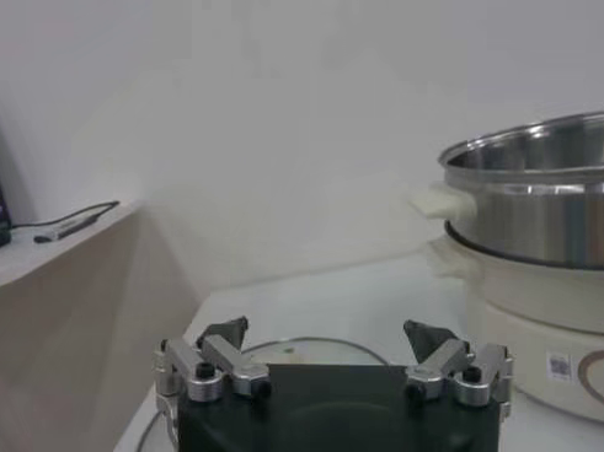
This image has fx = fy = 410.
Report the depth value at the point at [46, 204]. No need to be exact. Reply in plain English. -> Depth: 756 millimeters.
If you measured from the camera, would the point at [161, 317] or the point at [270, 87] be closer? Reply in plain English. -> The point at [270, 87] is closer to the camera.
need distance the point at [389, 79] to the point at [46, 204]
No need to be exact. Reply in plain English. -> Close to 655 millimeters.
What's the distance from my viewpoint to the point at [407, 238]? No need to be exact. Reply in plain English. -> That's 724 millimeters.
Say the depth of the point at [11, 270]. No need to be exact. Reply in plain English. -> 441 millimeters from the camera.
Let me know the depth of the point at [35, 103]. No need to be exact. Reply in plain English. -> The point at [35, 103] sits about 713 millimeters away.
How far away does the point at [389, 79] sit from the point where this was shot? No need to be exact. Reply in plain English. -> Maybe 664 millimeters.
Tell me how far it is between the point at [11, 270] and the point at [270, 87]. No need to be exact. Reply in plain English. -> Best guess: 449 millimeters.
